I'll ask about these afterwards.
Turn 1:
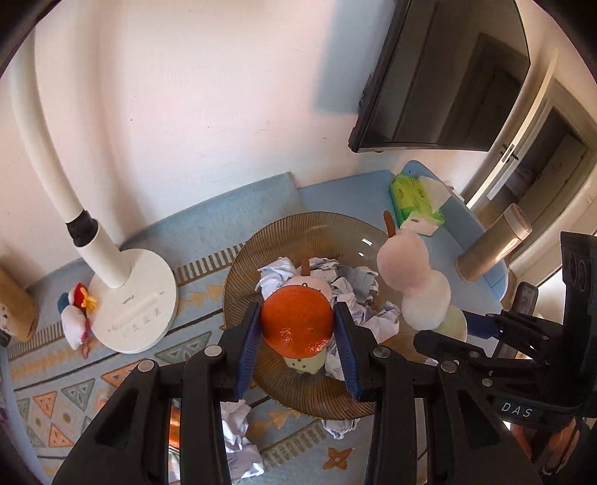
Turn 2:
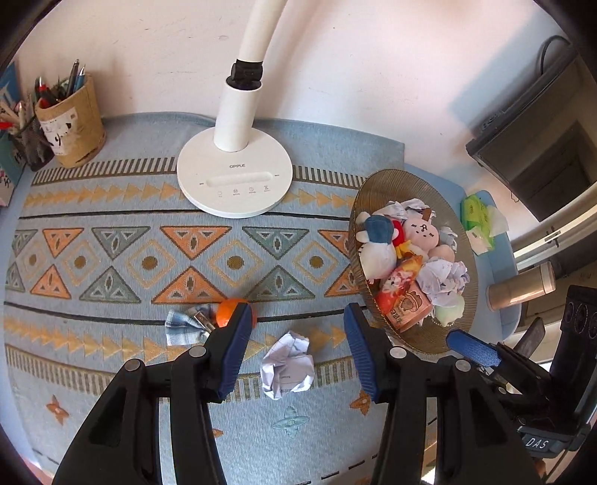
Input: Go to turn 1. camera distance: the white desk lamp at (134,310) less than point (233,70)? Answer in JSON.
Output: {"value": false}
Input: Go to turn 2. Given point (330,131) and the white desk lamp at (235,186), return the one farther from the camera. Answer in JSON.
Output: {"value": "point (330,131)"}
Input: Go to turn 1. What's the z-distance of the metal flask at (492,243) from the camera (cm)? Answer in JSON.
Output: {"value_cm": 33.0}
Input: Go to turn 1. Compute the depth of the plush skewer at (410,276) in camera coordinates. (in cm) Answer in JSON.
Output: {"value_cm": 14.2}
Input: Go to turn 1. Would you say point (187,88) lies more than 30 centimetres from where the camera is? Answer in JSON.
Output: {"value": false}
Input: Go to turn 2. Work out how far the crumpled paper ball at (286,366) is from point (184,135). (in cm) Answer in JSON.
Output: {"value_cm": 33.8}
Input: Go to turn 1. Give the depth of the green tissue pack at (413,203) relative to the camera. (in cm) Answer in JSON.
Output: {"value_cm": 42.0}
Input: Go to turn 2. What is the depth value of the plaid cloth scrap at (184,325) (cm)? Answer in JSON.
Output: {"value_cm": 19.7}
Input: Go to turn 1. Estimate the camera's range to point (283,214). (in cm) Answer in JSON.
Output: {"value_cm": 40.2}
